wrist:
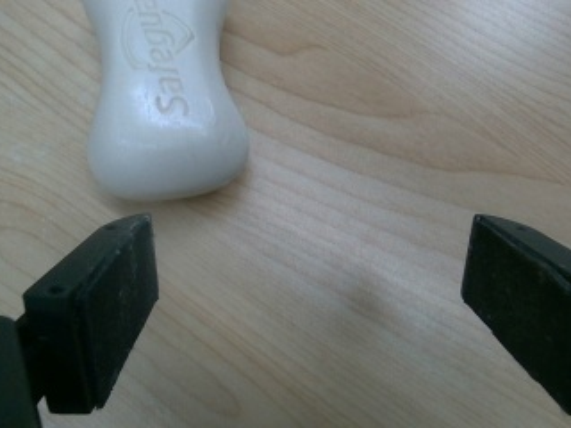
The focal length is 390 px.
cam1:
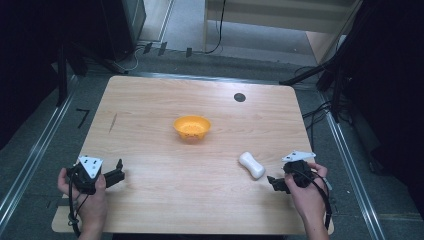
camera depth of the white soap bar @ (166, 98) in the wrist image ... 11.6 cm
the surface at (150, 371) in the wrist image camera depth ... 12.4 cm
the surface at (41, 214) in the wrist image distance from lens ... 13.5 cm
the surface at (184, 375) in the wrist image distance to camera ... 12.5 cm
